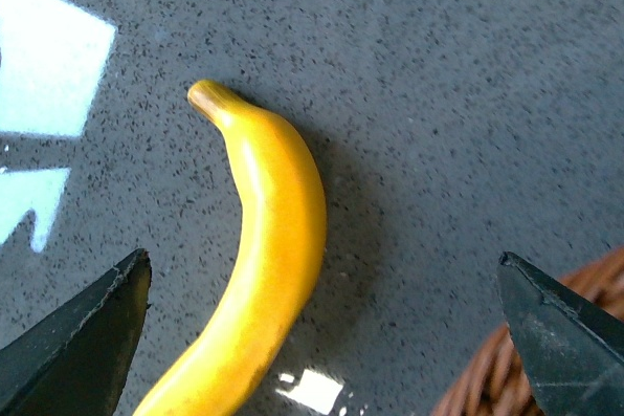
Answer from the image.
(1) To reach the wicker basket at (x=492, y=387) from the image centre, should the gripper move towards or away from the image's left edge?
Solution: away from
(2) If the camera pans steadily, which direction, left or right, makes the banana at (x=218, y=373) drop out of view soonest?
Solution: right
